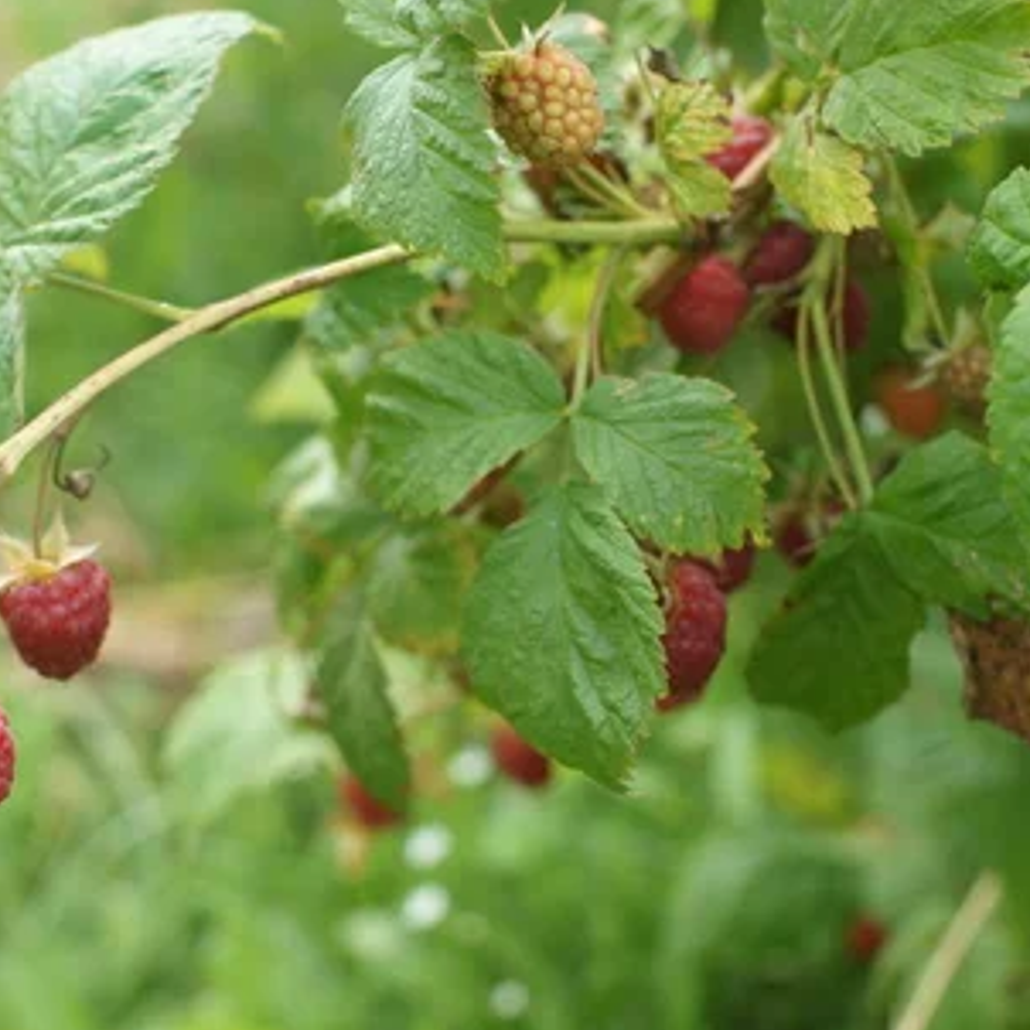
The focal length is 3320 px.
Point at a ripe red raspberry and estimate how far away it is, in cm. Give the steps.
Pixel: (690, 632)
Endpoints: (683, 704), (697, 564)
Size in pixels = sqrt((697 - 683)^2 + (704 - 564)^2) = 141 px
Physical size: about 2.2 cm
Distance = focal length * physical size / size in pixels = 3320 * 2.2 / 141 = 51.8 cm
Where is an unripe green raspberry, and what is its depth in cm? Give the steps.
Pixel: (543, 104)
Endpoints: (516, 52), (574, 158)
Size in pixels = sqrt((574 - 516)^2 + (158 - 52)^2) = 121 px
Physical size: about 1.8 cm
Distance = focal length * physical size / size in pixels = 3320 * 1.8 / 121 = 49.4 cm
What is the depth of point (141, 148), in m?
0.525
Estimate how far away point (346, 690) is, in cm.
59.8
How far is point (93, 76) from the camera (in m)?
0.544
